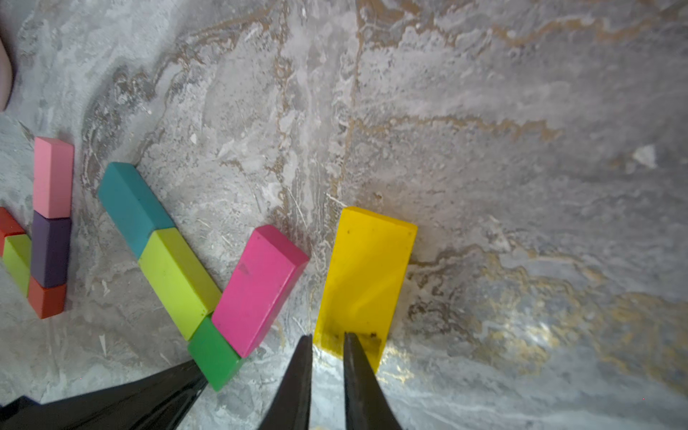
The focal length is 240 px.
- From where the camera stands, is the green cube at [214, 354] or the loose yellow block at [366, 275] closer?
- the loose yellow block
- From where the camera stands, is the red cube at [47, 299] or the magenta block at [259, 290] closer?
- the magenta block
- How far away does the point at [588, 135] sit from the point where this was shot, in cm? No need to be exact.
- ~8 centimetres
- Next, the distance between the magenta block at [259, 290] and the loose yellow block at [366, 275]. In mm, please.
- ~56 millimetres
